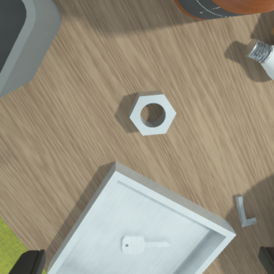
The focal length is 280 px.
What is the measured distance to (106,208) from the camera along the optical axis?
1.059ft

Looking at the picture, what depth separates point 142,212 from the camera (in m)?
0.327

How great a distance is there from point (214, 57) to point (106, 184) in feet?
0.538

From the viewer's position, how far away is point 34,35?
193mm

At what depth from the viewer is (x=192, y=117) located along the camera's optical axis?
293mm

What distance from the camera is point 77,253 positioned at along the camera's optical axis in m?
0.343

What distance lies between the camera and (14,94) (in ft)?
0.903

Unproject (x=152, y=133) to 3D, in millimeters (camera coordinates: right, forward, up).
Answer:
(14, 275, 4)

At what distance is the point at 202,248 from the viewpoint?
1.138ft

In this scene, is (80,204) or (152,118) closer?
(152,118)

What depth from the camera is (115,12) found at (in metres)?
0.255

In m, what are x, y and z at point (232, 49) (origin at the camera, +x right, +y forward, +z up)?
(0.091, 0.271, 0.083)

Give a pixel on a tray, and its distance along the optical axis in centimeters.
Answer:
(148, 219), 33.1 centimeters

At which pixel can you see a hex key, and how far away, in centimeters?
[242, 212], 32.9 centimeters

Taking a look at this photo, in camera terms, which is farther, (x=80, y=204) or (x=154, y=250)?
(x=154, y=250)

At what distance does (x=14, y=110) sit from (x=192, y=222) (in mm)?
231

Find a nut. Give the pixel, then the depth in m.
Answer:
(157, 124), 0.279 m

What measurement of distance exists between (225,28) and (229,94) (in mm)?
62

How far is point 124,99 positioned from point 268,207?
0.212 metres
